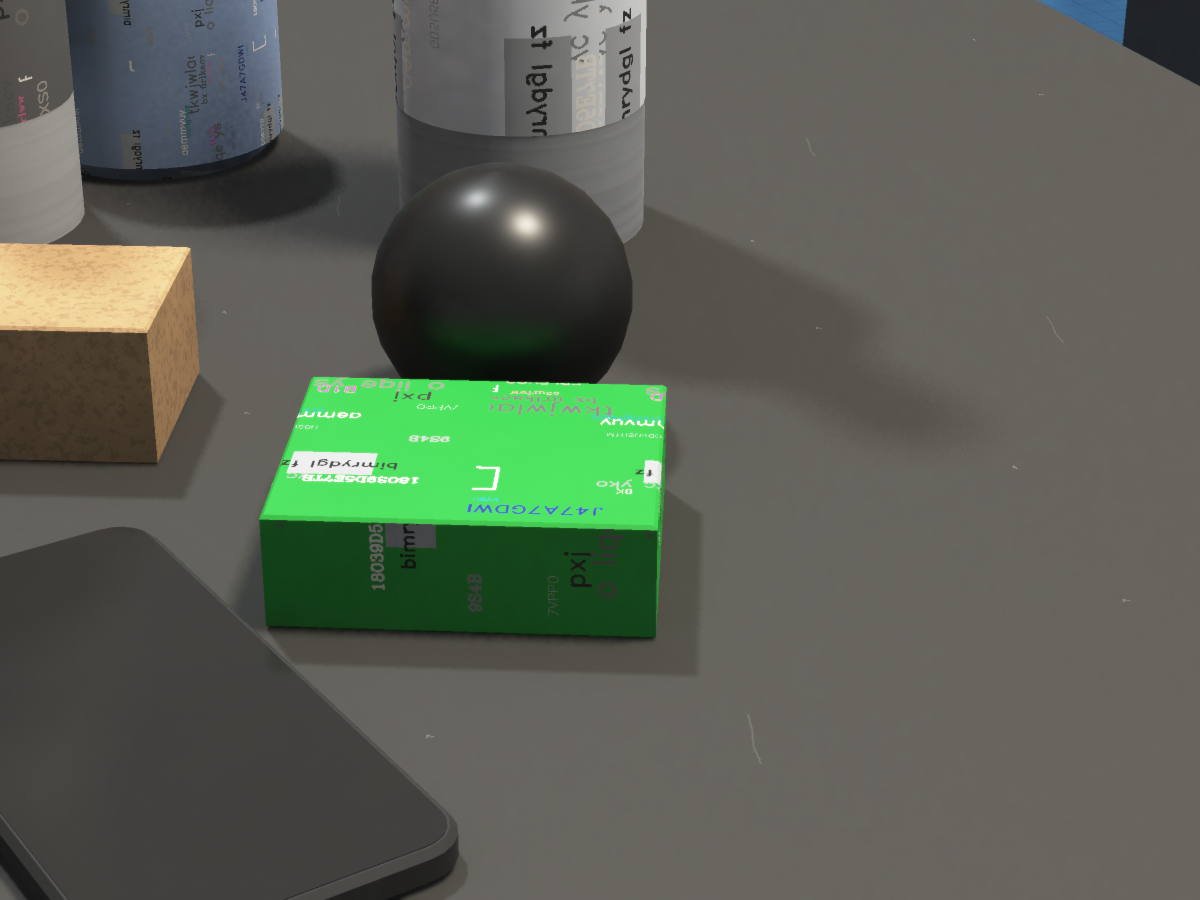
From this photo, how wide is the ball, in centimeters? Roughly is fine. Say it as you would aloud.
Six centimetres
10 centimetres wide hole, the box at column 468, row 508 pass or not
Yes
